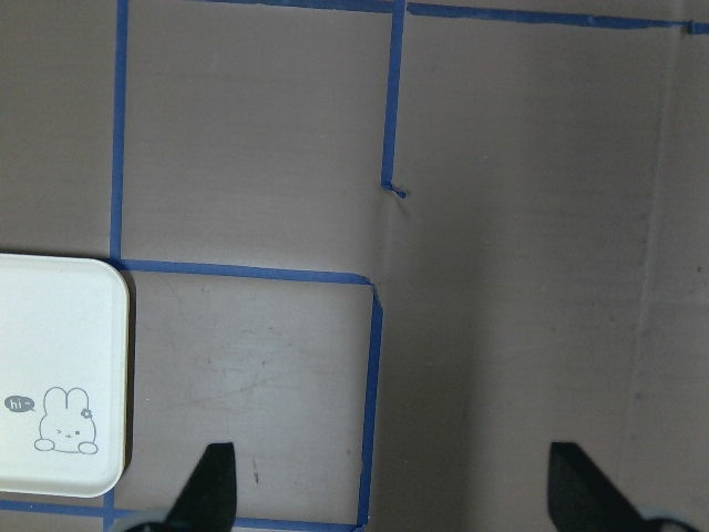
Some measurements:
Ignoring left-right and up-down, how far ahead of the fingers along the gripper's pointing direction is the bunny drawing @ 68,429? 306 mm
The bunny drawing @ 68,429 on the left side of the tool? yes
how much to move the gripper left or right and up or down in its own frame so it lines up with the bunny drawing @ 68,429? 286 mm to the left, 129 mm down
